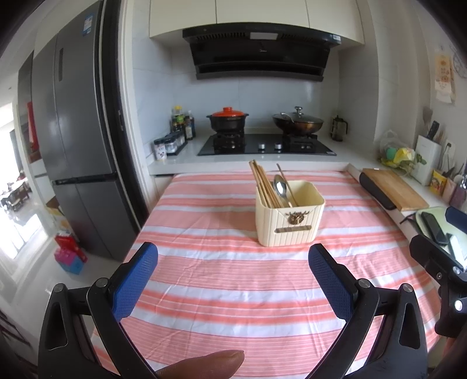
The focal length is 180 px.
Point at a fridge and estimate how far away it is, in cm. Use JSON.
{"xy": [85, 134], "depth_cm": 69.3}
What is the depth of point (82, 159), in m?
0.768
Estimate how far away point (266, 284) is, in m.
0.354
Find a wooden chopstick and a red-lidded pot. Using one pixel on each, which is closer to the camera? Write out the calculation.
Wooden chopstick: pixel (286, 184), depth ≈ 48.9 cm
Red-lidded pot: pixel (229, 120), depth ≈ 94.8 cm
Depths: 48.9 < 94.8
Closer: wooden chopstick
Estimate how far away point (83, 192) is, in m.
0.889
